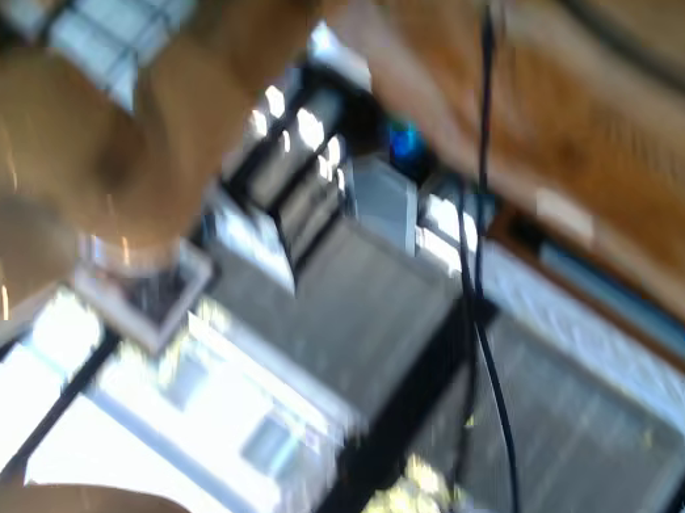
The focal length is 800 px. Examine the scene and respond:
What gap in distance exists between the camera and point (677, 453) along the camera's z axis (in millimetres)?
3146

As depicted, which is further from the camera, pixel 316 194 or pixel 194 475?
pixel 194 475

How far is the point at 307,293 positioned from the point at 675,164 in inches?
111.09

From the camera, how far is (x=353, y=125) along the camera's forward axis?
1.942 meters

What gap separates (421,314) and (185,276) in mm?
1437

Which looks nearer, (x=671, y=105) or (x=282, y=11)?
(x=671, y=105)

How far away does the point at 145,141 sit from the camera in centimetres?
62.0

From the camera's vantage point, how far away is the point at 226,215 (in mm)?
2110

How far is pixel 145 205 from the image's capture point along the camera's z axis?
0.617 meters

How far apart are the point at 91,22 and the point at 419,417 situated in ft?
5.576

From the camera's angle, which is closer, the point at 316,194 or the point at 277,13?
the point at 277,13

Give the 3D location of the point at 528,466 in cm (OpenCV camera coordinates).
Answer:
(73.4, 83.0, 314.4)

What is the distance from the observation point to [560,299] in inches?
83.30

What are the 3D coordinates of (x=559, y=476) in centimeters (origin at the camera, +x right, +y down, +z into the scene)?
(85.7, 87.0, 313.9)

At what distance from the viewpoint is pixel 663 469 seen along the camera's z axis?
3.140 metres

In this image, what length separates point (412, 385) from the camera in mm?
2388

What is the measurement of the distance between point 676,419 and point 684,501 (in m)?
0.714
